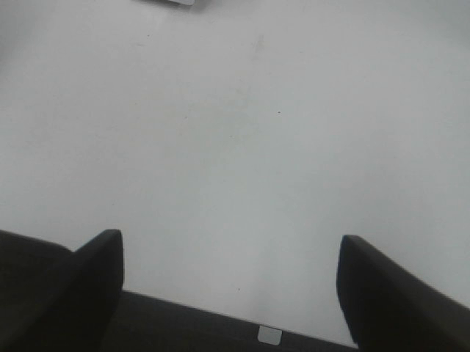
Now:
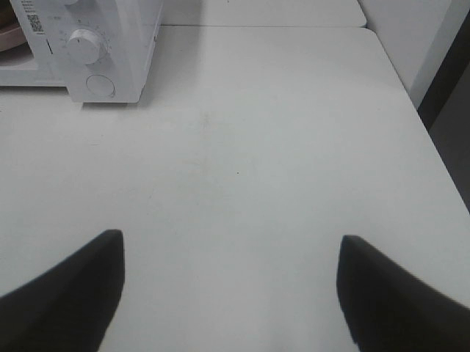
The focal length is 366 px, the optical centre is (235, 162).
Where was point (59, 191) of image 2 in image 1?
[98, 88]
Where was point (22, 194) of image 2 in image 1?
[61, 83]
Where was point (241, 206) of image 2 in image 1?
[275, 150]
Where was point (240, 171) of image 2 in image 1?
[282, 112]
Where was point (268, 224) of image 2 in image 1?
[297, 176]
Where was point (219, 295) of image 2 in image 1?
[233, 233]
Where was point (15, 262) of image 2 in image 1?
[49, 152]
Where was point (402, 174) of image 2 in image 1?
[452, 156]
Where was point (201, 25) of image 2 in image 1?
out of view
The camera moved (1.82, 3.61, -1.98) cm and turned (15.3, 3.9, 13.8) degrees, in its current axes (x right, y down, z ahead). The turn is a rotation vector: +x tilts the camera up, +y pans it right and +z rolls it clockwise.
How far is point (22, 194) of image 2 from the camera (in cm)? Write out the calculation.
Same point in image 1: (61, 83)
Lens distortion: small
With the camera's turn undone = (61, 83) rotated by (-15.3, -3.9, -13.8) degrees = (28, 228)
Disparity in y = 228 - 194 = 34 px
Pixels from centre = 228 - 162 = 66 px
Depth = (focal length * move down - pixels from centre * move ahead) / disparity = (366 * 3.61 - 66 * (-1.98)) / 34 = (1321.26 - (-130.68)) / 34 = 1451.94 / 34 = 42.7 cm
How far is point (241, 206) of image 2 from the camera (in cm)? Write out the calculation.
Same point in image 1: (275, 150)
Lens distortion: small
With the camera's turn undone = (275, 150) rotated by (-15.3, -3.9, -13.8) degrees = (259, 242)
Disparity in y = 242 - 206 = 36 px
Pixels from centre = 242 - 162 = 80 px
Depth = (focal length * move down - pixels from centre * move ahead) / disparity = (366 * 3.61 - 80 * (-1.98)) / 36 = (1321.26 - (-158.4)) / 36 = 1479.66 / 36 = 41.1 cm
